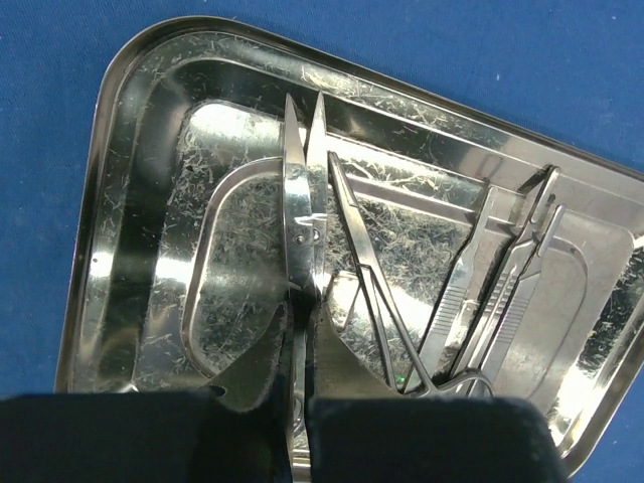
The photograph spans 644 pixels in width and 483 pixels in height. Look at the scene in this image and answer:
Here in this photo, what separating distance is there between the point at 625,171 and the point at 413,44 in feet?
0.346

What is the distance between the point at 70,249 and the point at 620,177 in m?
0.213

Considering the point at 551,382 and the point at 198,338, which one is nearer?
the point at 198,338

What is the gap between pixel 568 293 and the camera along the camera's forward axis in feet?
0.583

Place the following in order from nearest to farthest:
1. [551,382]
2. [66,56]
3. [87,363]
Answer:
[66,56] < [87,363] < [551,382]

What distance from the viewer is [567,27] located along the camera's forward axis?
141 millimetres

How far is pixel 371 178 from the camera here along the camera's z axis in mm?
144

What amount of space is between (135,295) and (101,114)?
0.062 m

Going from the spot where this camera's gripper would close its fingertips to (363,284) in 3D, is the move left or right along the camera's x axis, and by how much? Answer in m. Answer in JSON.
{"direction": "right", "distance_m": 0.022}

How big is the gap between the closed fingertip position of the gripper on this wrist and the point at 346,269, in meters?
0.022

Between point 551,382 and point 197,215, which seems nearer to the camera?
point 197,215

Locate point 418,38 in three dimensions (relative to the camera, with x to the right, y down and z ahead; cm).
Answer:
(3.1, -7.0, 13.3)

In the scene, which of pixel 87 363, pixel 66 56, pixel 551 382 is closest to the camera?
pixel 66 56

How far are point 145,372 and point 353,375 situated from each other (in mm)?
105

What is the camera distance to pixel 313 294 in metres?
0.140

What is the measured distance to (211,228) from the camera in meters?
0.139

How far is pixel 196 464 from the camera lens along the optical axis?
0.032 m

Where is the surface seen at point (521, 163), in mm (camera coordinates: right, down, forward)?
(76, -32, 152)

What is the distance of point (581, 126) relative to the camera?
154 millimetres

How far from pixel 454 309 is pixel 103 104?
0.490ft

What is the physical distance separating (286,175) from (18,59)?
3.32 inches

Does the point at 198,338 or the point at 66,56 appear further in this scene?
the point at 198,338

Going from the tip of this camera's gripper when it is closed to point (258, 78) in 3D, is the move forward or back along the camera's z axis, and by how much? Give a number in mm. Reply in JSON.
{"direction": "back", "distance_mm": 23}

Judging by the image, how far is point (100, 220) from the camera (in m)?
0.128

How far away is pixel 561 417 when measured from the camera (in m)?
0.200

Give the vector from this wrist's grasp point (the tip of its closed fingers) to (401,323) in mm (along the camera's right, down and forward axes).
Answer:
(39, 9, 16)

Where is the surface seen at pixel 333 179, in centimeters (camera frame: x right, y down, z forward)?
(0.2, -2.3, 14.1)
